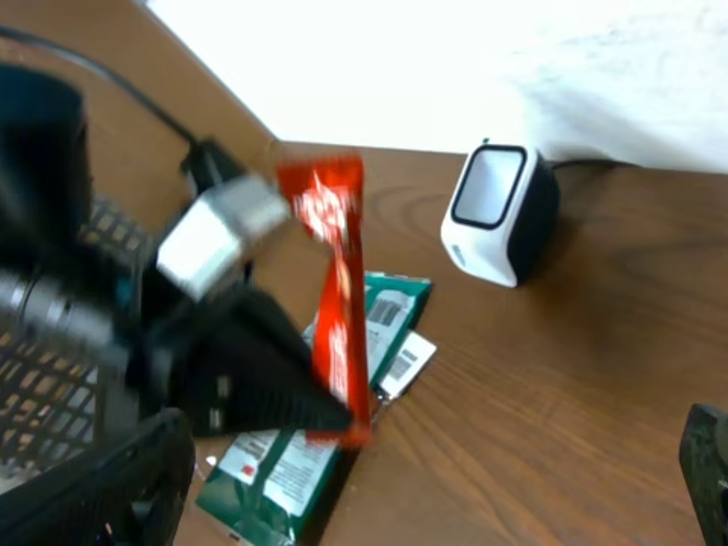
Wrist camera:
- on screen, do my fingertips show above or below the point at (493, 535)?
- above
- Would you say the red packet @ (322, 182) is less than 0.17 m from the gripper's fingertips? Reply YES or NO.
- YES
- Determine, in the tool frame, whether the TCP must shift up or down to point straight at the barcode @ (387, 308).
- down
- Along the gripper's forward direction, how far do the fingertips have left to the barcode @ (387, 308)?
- 40.1 cm
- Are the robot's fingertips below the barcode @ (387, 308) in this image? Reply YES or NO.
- YES
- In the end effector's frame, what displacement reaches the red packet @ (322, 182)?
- left: 4.1 cm, up: 2.3 cm and forward: 11.3 cm
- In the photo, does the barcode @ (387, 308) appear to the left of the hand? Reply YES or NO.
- YES
